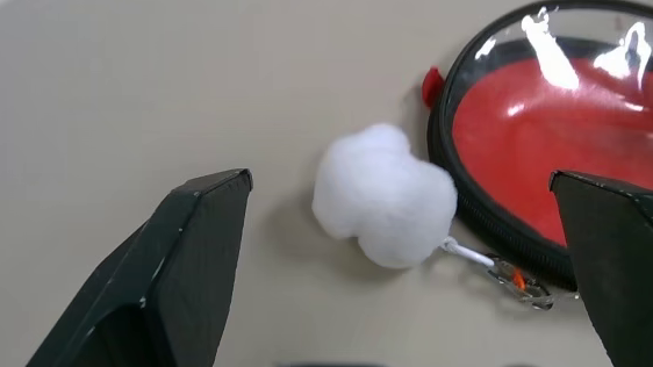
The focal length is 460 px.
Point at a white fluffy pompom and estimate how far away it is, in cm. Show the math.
Position in the image: (379, 195)
Opposite edges: (329, 148), (435, 248)
Apparent span = sqrt((435 - 329)**2 + (248 - 148)**2) = 146 px
Real span ~ 5.8 cm
Depth = focal length * real span / apparent span = 460 * 5.8 / 146 = 18.3 cm
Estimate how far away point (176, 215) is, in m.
0.071
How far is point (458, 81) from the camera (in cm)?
23.8
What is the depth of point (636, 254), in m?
0.072
